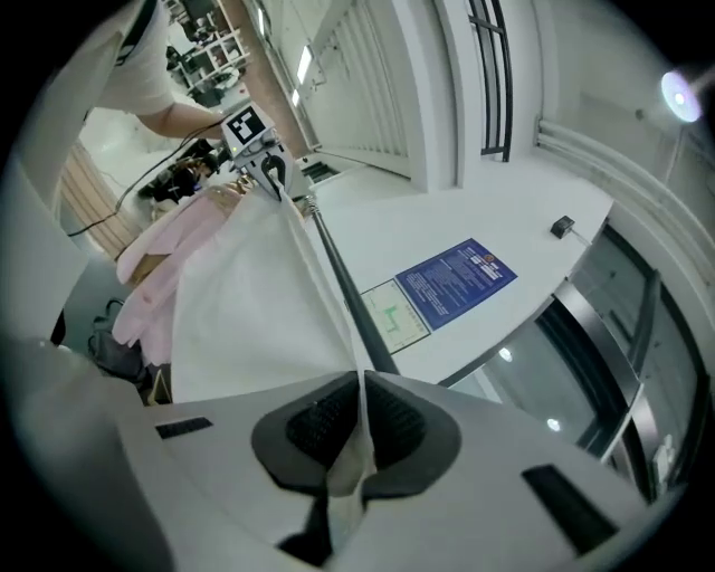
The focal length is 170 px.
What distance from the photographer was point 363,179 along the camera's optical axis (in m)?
1.697

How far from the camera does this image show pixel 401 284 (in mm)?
716

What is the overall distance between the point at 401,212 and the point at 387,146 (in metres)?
1.409

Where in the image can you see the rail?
[346, 296]

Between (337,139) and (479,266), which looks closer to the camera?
(479,266)

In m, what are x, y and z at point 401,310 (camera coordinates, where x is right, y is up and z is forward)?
(0.151, -0.083, 0.644)

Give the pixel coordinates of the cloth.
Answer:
(251, 301)

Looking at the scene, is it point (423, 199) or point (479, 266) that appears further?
point (423, 199)

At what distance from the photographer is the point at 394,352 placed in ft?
1.833

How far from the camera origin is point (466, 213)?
0.895m

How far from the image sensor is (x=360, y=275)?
0.810 m

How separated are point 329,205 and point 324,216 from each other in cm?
21.5

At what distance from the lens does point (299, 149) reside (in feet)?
14.165

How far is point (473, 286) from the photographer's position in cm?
61.2

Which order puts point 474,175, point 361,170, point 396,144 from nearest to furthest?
point 474,175 < point 396,144 < point 361,170

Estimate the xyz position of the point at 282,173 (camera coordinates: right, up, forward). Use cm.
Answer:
(-17.0, 24.2, 29.5)

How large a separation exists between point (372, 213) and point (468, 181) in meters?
0.833

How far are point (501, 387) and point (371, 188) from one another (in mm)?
1792

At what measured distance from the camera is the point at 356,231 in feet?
3.462
